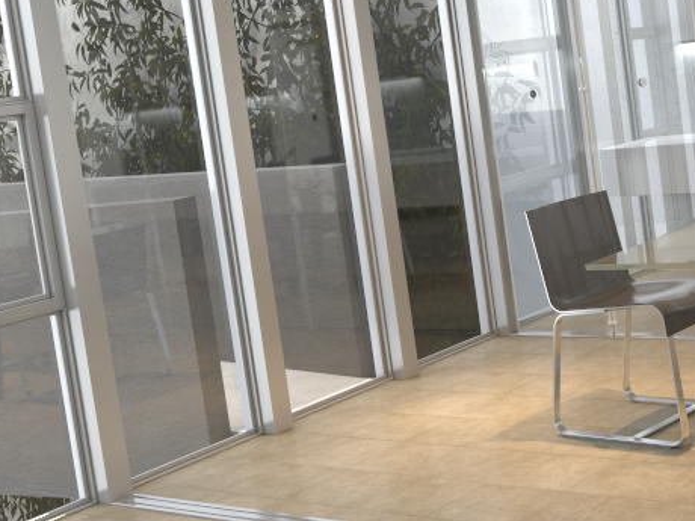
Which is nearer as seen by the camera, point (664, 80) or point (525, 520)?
point (525, 520)

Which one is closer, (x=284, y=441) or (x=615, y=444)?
(x=615, y=444)

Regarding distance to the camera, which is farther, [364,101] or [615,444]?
[364,101]

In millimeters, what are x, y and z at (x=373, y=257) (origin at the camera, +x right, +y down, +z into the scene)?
(135, -16, 6749)

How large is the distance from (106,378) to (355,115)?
195 cm

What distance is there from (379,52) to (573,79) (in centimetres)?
101

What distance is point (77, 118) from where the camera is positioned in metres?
5.49

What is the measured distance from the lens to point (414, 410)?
6170 mm

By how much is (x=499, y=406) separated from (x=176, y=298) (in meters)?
1.49

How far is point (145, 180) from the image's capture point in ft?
18.8

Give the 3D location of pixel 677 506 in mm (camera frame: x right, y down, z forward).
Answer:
(1088, 814, 4380)

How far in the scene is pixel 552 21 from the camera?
685cm

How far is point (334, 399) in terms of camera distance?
21.5 feet

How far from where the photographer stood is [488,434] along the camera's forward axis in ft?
18.3

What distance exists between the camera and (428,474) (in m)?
5.17

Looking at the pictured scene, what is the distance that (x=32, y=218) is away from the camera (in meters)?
5.34

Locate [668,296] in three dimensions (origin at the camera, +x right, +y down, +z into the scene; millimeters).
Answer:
(1263, 146, 5199)

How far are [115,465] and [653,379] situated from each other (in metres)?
2.37

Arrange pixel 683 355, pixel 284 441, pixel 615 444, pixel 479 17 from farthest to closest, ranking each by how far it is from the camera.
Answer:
pixel 479 17, pixel 683 355, pixel 284 441, pixel 615 444

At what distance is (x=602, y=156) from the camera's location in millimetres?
6799

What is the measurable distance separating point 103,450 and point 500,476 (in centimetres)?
158

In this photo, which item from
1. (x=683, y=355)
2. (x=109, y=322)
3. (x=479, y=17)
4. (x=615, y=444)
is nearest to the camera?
(x=615, y=444)

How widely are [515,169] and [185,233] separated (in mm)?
2124
